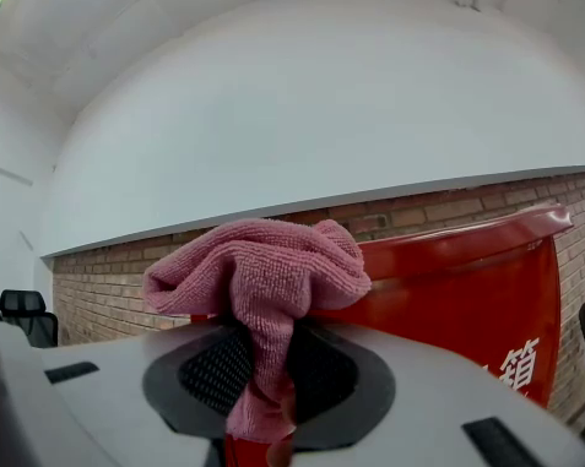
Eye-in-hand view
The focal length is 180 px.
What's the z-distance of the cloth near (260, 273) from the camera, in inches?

The depth is 2.8 in.

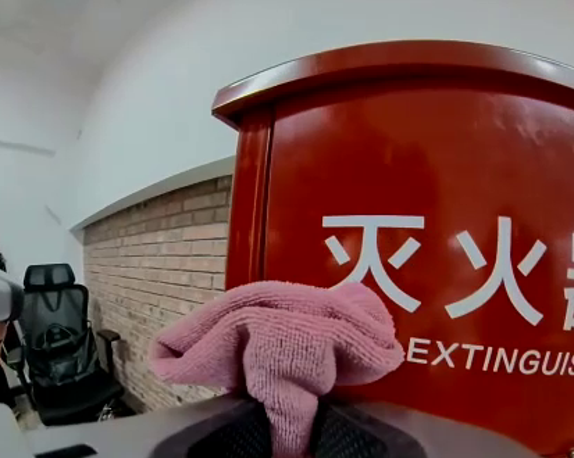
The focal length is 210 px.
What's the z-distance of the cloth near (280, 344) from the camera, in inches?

The depth is 2.5 in.

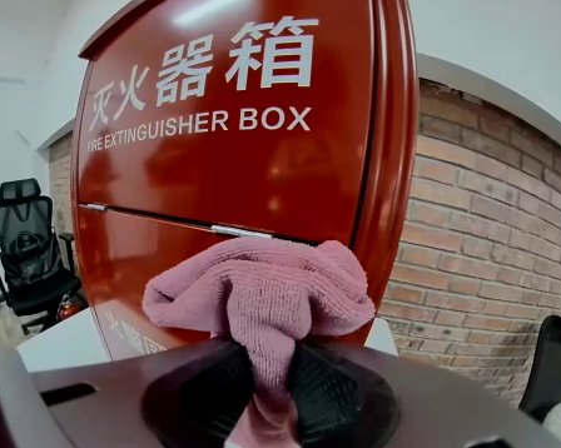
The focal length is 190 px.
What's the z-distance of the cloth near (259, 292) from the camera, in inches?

The depth is 2.9 in.

